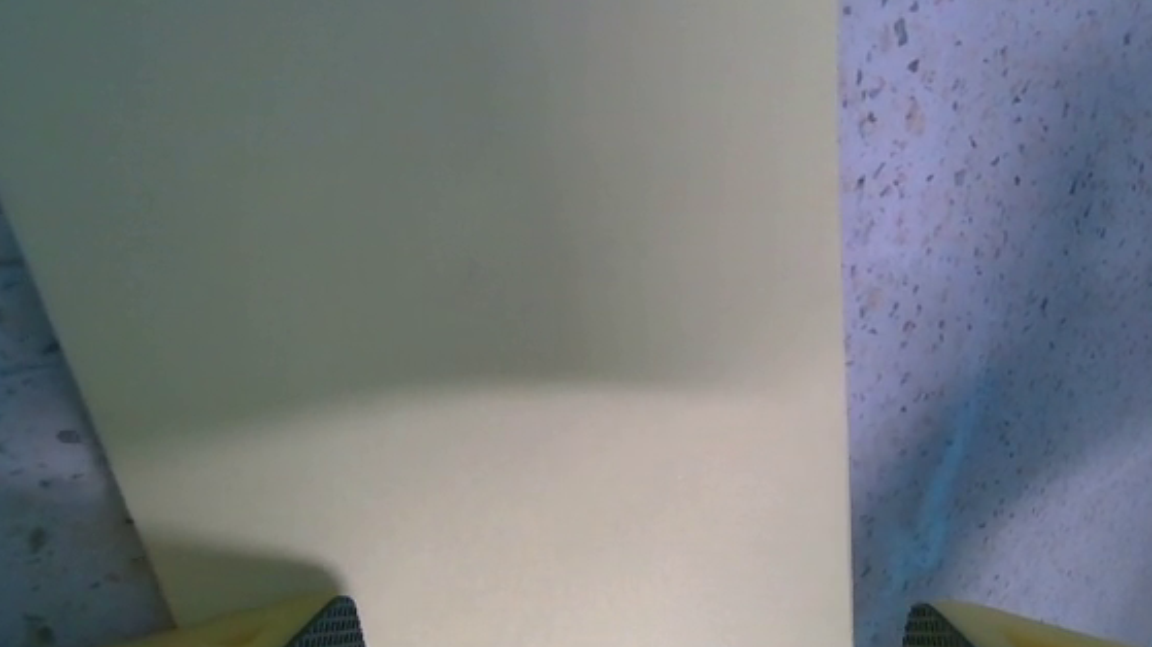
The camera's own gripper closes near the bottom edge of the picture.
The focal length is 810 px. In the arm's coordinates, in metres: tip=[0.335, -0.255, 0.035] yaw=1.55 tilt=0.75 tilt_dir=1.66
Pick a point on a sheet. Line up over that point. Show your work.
Sheet: pixel (475, 264)
Spot straight below the gripper: (519, 549)
Gap right in the picture: about -0.002 m
Gap up in the picture: about 0.041 m
Picture right, in the arm's axes = (cos(yaw), sin(yaw)) = (cos(1.55), sin(1.55)) = (0.021, 1.000)
Picture up, in the arm's axes = (-sin(yaw), cos(yaw)) = (-1.000, 0.021)
Move = gap right * picture right + gap up * picture up = -0.002 * (0.021, 1.000) + 0.041 * (-1.000, 0.021) = (-0.041, -0.001) m
Target = tip + move = (0.335, -0.255) + (-0.041, -0.001) = (0.294, -0.256) m
Length of the move = sqrt((-0.041)^2 + (-0.001)^2) = 0.041 m
Lined up already (within 0.02 m)? 0.041 >= 0.02, so no
